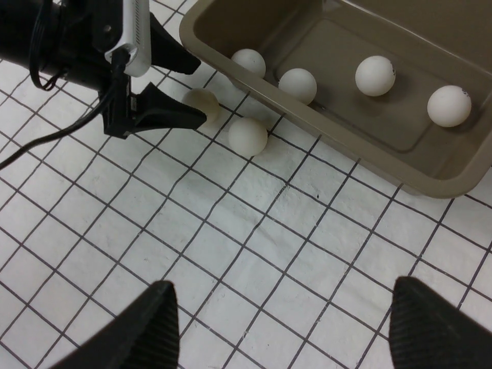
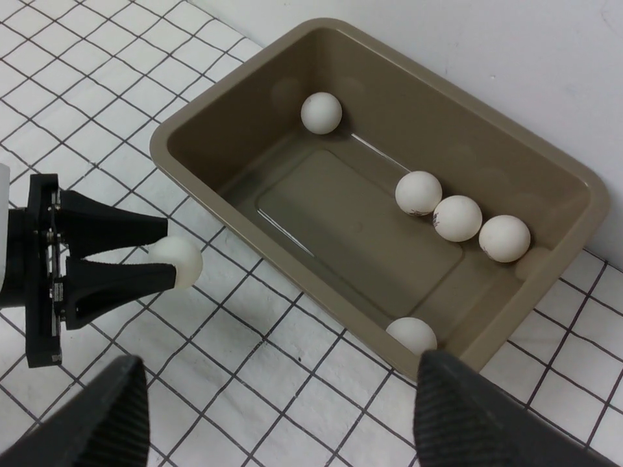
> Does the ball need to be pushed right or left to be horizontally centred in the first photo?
left
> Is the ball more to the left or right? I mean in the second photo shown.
right
